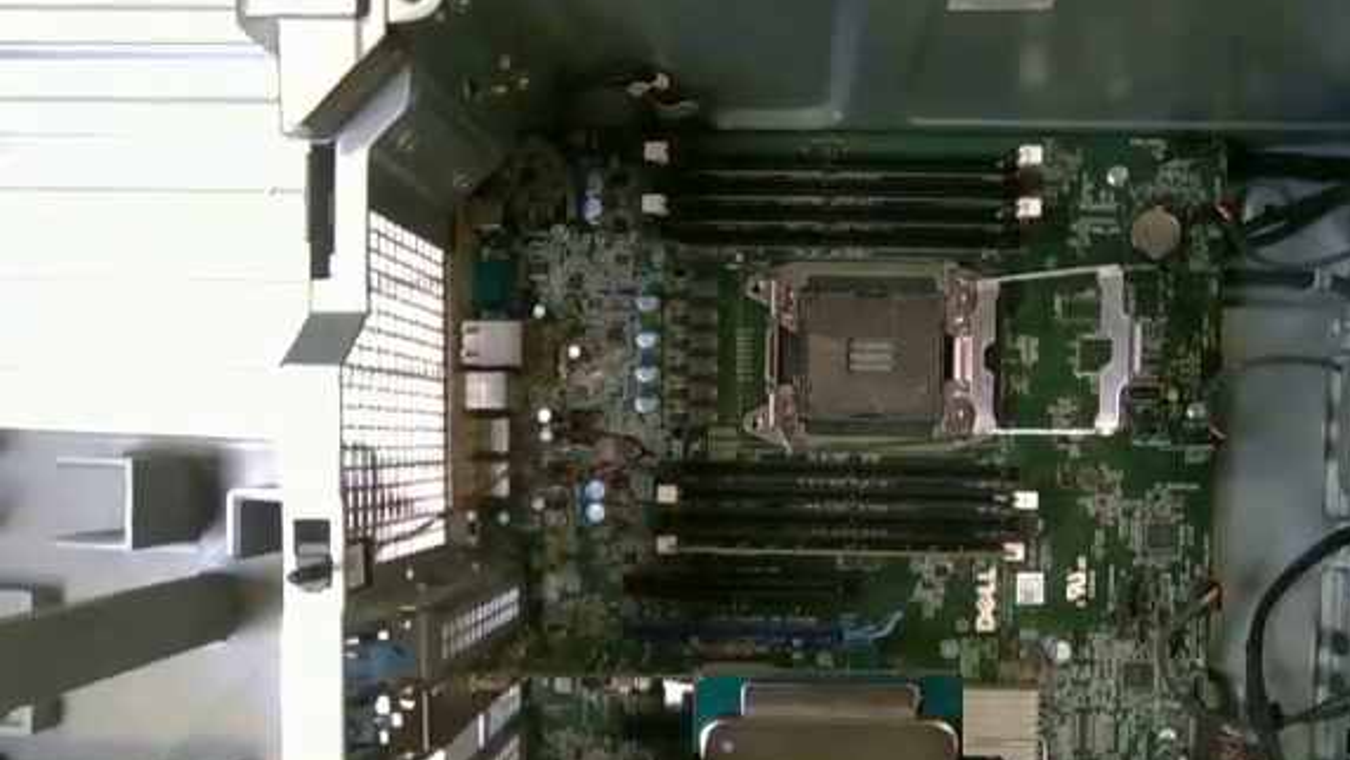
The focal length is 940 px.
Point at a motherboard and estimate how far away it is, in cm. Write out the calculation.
Location: (857, 411)
Edges: (476, 483), (1212, 502)
Span in pixels = sqrt((1212 - 476)^2 + (502 - 483)^2) = 736 px
Real span: about 30.1 cm
Depth = focal length * real span / span in pixels = 940 * 30.1 / 736 = 38.4 cm
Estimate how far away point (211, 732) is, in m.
0.419
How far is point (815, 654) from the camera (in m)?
0.385
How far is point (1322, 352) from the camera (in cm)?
39.4
